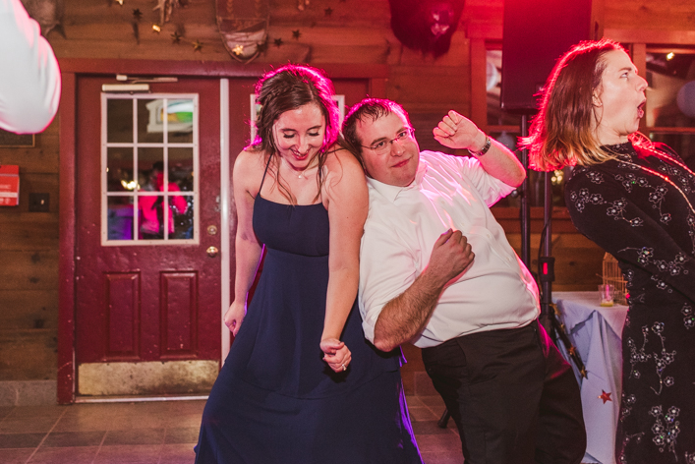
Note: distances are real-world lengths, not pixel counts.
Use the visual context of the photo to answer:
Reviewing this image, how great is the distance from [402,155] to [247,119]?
240 centimetres

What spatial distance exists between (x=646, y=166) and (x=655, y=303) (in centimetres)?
35

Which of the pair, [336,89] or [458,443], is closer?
[458,443]

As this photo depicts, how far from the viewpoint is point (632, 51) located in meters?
4.04

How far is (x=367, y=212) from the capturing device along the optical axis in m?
1.58

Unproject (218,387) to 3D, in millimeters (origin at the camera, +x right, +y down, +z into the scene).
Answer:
(-366, 442, 1627)

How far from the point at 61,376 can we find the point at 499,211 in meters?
3.06

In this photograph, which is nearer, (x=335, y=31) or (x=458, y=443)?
(x=458, y=443)

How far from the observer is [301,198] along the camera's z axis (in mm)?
1638

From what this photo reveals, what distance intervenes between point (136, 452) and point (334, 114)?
218cm

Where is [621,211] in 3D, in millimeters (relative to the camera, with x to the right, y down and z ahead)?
(681, -50, 1434)

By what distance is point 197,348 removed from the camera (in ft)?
12.5

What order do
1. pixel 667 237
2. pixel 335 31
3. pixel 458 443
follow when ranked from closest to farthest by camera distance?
pixel 667 237, pixel 458 443, pixel 335 31

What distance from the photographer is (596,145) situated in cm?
153

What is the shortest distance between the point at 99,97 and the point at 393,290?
3.03 m

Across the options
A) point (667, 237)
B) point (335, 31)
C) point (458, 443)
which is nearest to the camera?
point (667, 237)

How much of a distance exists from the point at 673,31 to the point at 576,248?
1.67 meters

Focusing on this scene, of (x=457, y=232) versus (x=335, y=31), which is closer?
(x=457, y=232)

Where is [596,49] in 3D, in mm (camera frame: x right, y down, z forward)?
(688, -505, 1588)

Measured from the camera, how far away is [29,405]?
363cm

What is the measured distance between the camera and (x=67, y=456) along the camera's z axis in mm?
2841

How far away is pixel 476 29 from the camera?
12.9 ft

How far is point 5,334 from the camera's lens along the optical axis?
364 cm
